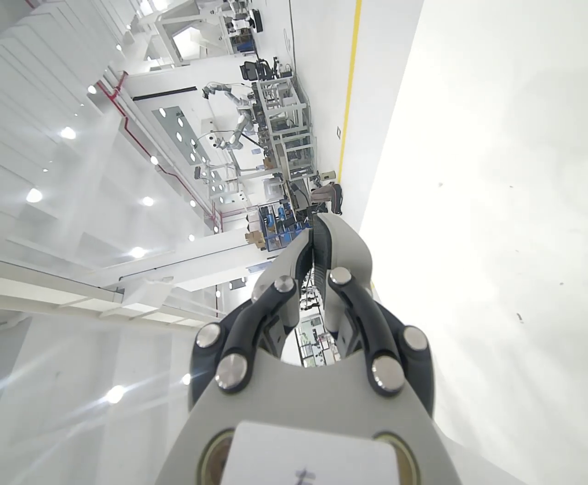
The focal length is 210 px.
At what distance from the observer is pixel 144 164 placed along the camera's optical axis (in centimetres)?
557.5

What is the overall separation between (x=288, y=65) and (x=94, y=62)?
3.620 metres

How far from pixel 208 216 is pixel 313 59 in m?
5.999

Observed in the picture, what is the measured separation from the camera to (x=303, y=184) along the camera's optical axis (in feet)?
14.488

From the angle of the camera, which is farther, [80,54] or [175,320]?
[175,320]

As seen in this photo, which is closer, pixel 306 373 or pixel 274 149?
pixel 306 373

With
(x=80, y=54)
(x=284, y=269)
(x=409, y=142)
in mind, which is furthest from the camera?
(x=80, y=54)

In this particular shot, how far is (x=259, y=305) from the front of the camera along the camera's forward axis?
0.078 metres

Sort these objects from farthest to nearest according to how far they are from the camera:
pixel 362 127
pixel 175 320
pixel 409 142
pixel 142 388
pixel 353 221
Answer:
1. pixel 175 320
2. pixel 142 388
3. pixel 353 221
4. pixel 362 127
5. pixel 409 142

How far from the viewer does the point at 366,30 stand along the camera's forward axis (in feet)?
5.063

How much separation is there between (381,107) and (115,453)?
6.981 meters

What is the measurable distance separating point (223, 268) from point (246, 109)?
3.583 m

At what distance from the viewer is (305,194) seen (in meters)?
4.365

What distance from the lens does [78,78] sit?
11.542 ft

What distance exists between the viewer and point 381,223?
57.2cm

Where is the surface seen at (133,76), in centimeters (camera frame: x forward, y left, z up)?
(482.6, 418.9, 353.8)

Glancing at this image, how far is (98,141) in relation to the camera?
4198 millimetres

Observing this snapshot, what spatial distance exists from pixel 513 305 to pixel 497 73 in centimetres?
27.6

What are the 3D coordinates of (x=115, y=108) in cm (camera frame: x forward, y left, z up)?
(468.9, 449.0, 271.1)

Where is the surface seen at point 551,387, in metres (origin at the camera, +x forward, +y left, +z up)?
(0.243, -0.287, -0.193)

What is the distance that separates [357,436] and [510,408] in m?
0.450

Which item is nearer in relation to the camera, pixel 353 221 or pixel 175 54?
pixel 353 221

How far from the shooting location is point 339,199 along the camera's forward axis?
3.078m
